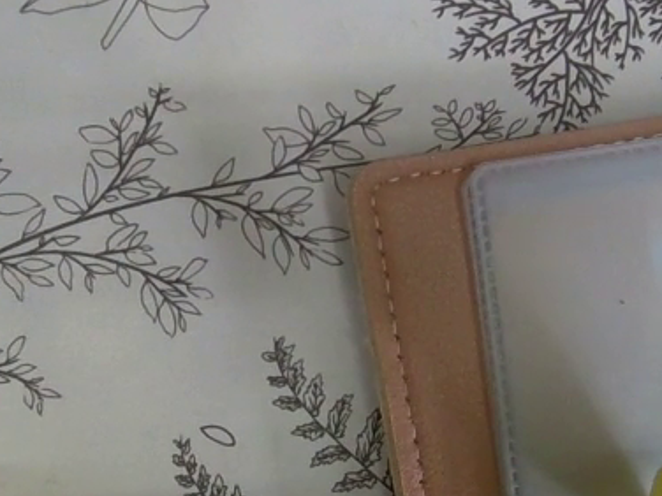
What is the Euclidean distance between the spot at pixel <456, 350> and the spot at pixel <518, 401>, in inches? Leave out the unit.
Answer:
0.5
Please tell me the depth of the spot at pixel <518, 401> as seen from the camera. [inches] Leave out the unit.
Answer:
4.0
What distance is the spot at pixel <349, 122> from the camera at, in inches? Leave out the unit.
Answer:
4.0
